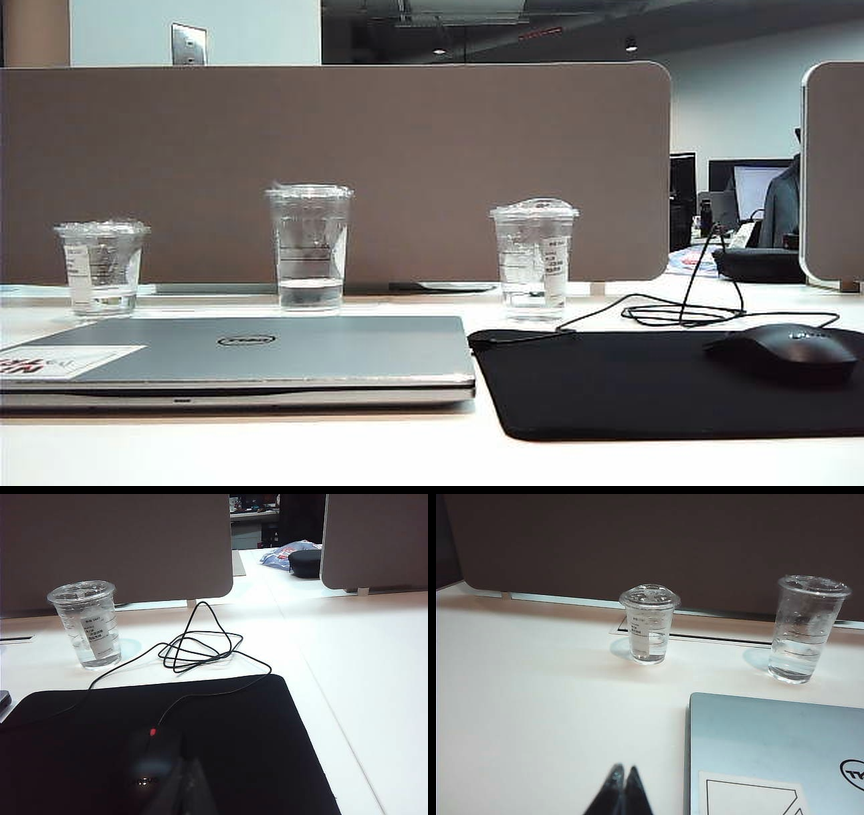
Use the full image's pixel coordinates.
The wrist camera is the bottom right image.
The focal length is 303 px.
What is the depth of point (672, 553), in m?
0.66
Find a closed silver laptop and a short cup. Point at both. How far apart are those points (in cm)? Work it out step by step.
Closed silver laptop: at (776, 754), depth ≈ 30.5 cm
Short cup: at (649, 624), depth ≈ 46.1 cm
Offset across the image ≈ 19.6 cm
Depth offset = 46.1 − 30.5 = 15.6 cm
Straight-line distance = √(offset across the image² + depth offset²) = √(19.6² + 15.6²) = 25.1 cm
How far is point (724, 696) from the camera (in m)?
0.39
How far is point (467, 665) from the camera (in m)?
0.47
